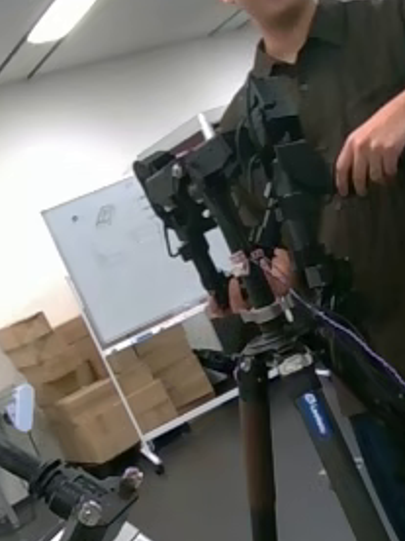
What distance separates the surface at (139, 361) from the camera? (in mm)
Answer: The depth is 4741 mm.
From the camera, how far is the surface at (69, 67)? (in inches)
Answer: Maybe 211.3 in.
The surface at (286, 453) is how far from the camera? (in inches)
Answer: The camera is 149.3 in from the surface at (286, 453).
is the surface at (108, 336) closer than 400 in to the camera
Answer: Yep.
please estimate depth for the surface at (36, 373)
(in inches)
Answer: It's about 184.7 in away.
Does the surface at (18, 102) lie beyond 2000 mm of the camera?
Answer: Yep.
